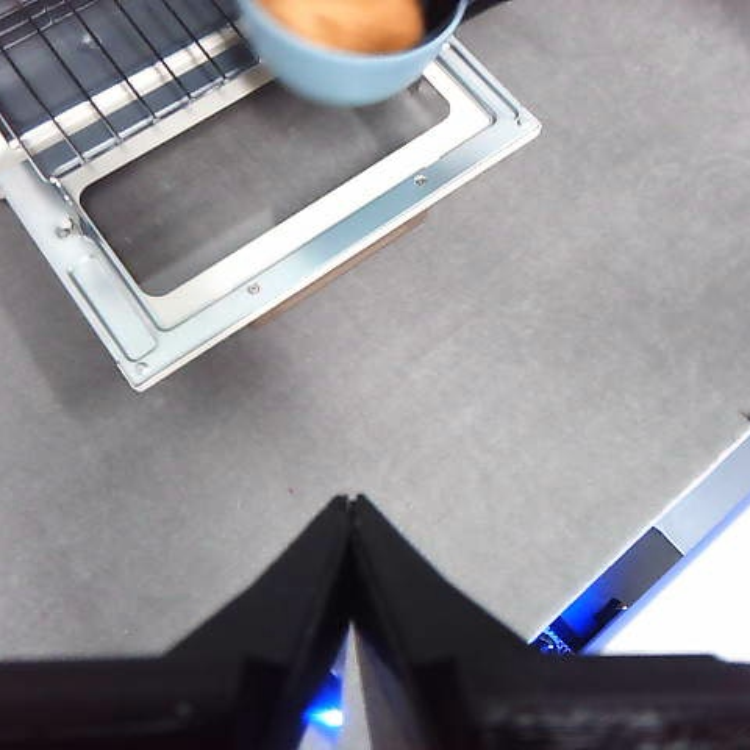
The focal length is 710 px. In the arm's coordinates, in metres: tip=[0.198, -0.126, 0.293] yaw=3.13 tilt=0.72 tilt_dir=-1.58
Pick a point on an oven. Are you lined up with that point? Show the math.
Oven: at (186, 196)
Going straight down, the gripper lands at: (352, 616)
Error right in the picture ≈ -0.109 m
Error up in the picture ≈ 0.263 m
Picture right, in the arm's axes = (cos(yaw), sin(yaw)) = (cos(3.13), sin(3.13)) = (-1.000, 0.012)
Picture up, in the arm's axes = (-sin(yaw), cos(yaw)) = (-0.012, -1.000)
Move = error right * picture right + error up * picture up = -0.109 * (-1.000, 0.012) + 0.263 * (-0.012, -1.000) = (0.106, -0.264) m
Target = tip + move = (0.198, -0.126) + (0.106, -0.264) = (0.304, -0.390) m
Length of the move = sqrt(0.106^2 + (-0.264)^2) = 0.284 m
Lined up (within 0.02 m)? 0.284 >= 0.02, so no
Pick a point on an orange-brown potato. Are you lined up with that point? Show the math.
Orange-brown potato: at (371, 32)
Going straight down, the gripper lands at: (352, 616)
Error right in the picture ≈ 0.011 m
Error up in the picture ≈ 0.311 m
Picture right, in the arm's axes = (cos(yaw), sin(yaw)) = (cos(3.13), sin(3.13)) = (-1.000, 0.012)
Picture up, in the arm's axes = (-sin(yaw), cos(yaw)) = (-0.012, -1.000)
Move = error right * picture right + error up * picture up = 0.011 * (-1.000, 0.012) + 0.311 * (-0.012, -1.000) = (-0.015, -0.311) m
Target = tip + move = (0.198, -0.126) + (-0.015, -0.311) = (0.183, -0.437) m
Length of the move = sqrt((-0.015)^2 + (-0.311)^2) = 0.311 m
Lined up (within 0.02 m)? 0.311 >= 0.02, so no
